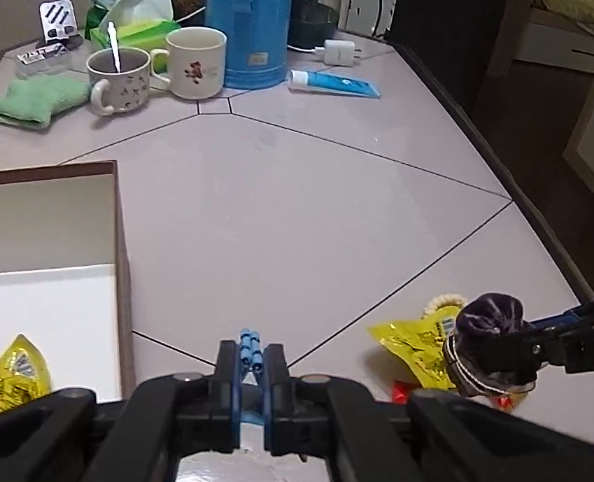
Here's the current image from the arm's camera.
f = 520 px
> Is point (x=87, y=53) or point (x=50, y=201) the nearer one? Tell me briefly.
Closer: point (x=50, y=201)
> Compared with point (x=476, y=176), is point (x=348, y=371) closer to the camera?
Yes.
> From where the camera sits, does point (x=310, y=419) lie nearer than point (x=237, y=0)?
Yes.
